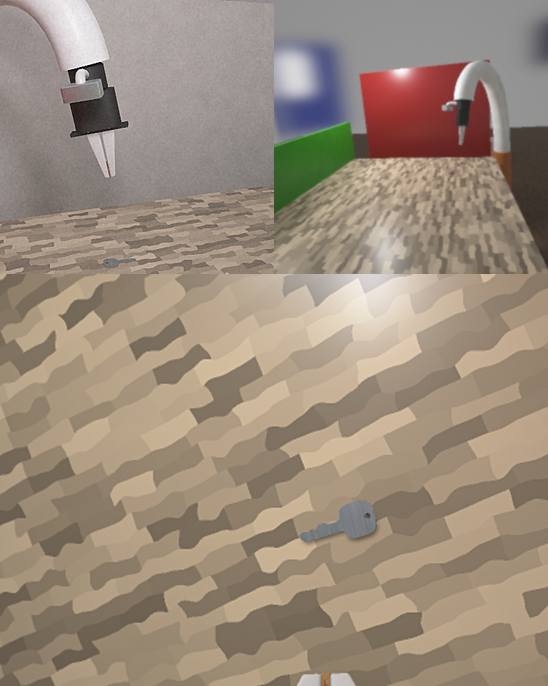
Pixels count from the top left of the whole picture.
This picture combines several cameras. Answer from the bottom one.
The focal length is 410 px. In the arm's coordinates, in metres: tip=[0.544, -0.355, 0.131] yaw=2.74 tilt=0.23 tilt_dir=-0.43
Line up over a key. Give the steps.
Key: pixel (347, 522)
Going straight down, the gripper lands at: (370, 583)
Error right in the picture ~ -0.014 m
Error up in the picture ~ 0.042 m
Picture right, in the arm's axes = (cos(yaw), sin(yaw)) = (cos(2.74), sin(2.74)) = (-0.920, 0.391)
Picture up, in the arm's axes = (-sin(yaw), cos(yaw)) = (-0.391, -0.920)
Move = error right * picture right + error up * picture up = -0.014 * (-0.920, 0.391) + 0.042 * (-0.391, -0.920) = (-0.004, -0.044) m
Goal = tip + move = (0.544, -0.355) + (-0.004, -0.044) = (0.540, -0.399) m
Distance to move = sqrt((-0.004)**2 + (-0.044)**2) = 0.044 m
Lined up before moving (within 0.02 m)? 0.044 >= 0.02, so no
